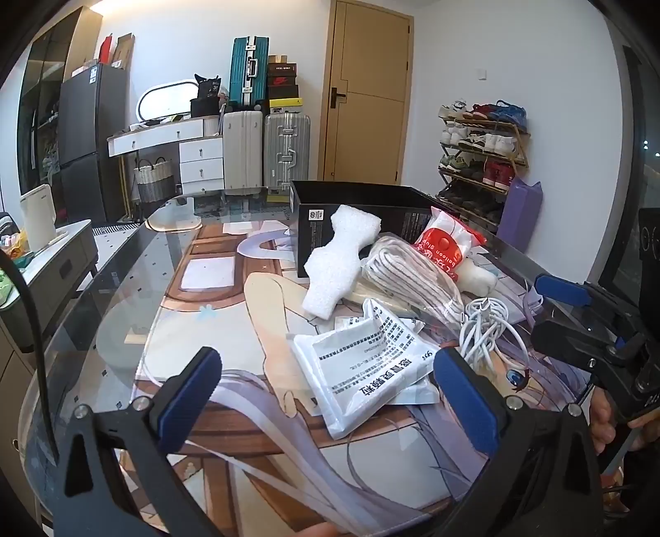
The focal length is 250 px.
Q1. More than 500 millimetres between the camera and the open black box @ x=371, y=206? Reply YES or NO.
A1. NO.

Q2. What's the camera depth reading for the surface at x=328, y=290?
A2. 192 millimetres.

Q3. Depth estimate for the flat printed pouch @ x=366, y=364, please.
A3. 142 millimetres.

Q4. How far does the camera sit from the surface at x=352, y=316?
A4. 206 millimetres.

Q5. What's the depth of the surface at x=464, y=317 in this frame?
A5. 171 millimetres.

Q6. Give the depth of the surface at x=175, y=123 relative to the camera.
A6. 1353 millimetres.

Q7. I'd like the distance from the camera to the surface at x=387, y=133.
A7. 2307 millimetres.

